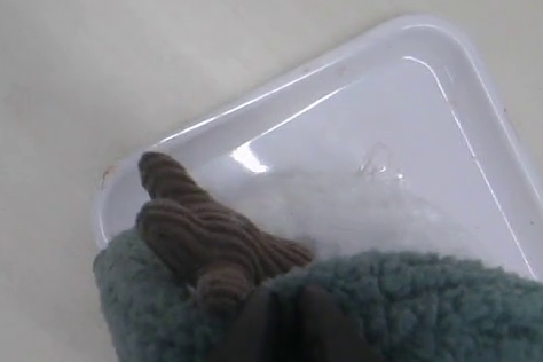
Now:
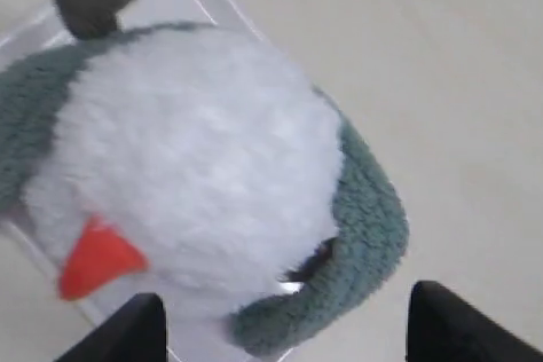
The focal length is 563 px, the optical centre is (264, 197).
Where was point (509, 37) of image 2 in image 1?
out of view
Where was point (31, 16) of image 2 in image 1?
[233, 94]
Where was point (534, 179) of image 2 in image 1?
out of view
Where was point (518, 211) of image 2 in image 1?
out of view
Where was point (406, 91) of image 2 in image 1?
out of view
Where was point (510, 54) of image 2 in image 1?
out of view
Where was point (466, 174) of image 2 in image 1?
out of view
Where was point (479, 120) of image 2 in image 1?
out of view
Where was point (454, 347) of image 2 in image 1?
on the gripper
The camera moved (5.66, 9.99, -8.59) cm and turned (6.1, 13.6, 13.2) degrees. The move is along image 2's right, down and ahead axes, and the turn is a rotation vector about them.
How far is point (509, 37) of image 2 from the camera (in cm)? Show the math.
Match in image 1: out of view, so can't triangulate
Estimated depth: about 43.7 cm
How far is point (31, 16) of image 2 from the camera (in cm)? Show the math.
Match in image 1: (233, 94)
Lens distortion: small
With the camera's turn undone = (233, 94) rotated by (-6.1, -13.6, -13.2) degrees = (80, 177)
Shift in y = 177 - 16 = 161 px
Pixels from centre = 177 - 197 = -20 px
Depth = (focal length * move down - pixels from centre * move ahead) / shift = (563 * 9.99 - (-20) * (-8.59)) / 161 = (5624.37 - 171.8) / 161 = 5452.57 / 161 = 33.9 cm
